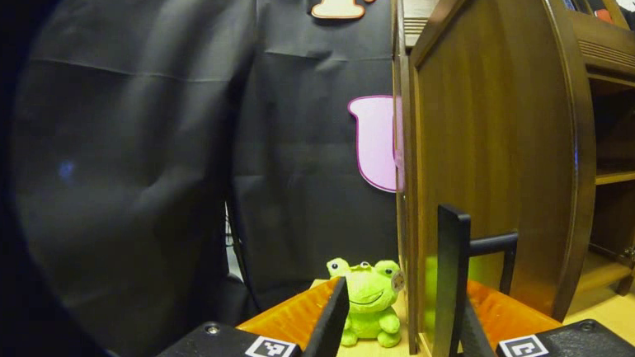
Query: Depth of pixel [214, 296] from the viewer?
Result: 0.541m
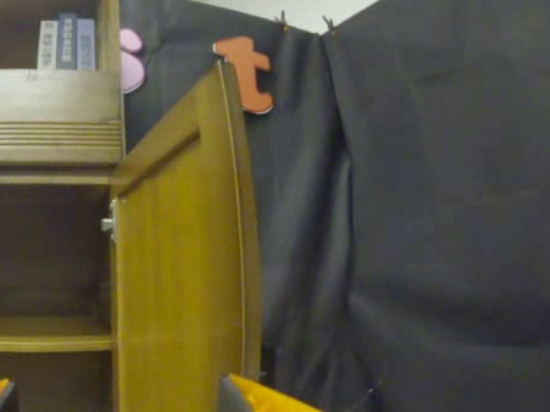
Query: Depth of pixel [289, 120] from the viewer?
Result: 1.265m
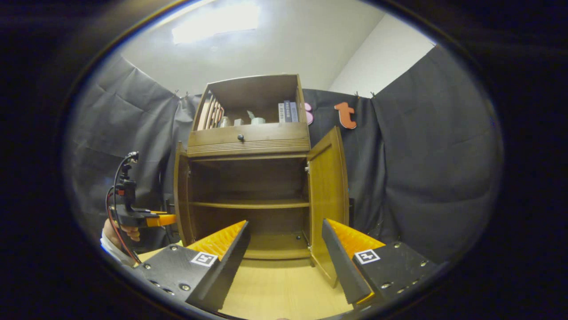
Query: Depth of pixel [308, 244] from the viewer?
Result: 0.608m
